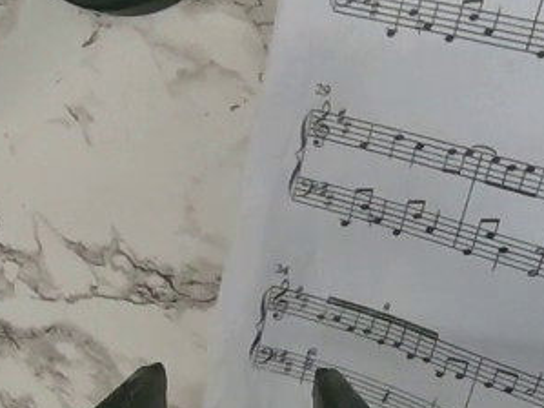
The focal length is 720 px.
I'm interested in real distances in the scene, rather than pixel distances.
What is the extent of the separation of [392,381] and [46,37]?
0.178 meters

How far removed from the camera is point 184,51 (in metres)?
0.241

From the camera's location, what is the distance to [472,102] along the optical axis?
0.621ft

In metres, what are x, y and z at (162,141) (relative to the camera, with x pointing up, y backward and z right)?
(0.021, -0.249, -0.037)

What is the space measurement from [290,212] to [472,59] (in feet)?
0.223

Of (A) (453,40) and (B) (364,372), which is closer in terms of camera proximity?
(A) (453,40)

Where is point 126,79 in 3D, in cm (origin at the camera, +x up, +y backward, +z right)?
(4.3, -25.5, -5.1)

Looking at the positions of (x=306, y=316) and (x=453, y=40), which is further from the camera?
(x=306, y=316)

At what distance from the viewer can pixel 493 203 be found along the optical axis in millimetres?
189

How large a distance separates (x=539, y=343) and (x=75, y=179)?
0.176 m

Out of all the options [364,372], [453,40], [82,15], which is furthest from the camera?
[82,15]

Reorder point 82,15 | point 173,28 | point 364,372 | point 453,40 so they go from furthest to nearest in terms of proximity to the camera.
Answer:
point 82,15, point 173,28, point 364,372, point 453,40

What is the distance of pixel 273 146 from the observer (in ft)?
0.726

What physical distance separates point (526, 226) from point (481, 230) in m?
0.012

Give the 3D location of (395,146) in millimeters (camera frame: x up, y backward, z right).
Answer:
(15, -200, 34)

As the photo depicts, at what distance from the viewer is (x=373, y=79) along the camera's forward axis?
201 mm

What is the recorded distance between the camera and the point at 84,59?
265 mm

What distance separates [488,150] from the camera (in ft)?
0.617

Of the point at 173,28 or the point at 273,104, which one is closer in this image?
the point at 273,104

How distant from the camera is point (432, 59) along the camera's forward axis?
193 millimetres

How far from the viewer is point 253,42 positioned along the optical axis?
22.6 centimetres

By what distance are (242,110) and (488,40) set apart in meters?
0.079

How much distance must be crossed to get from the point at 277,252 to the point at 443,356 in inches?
2.34
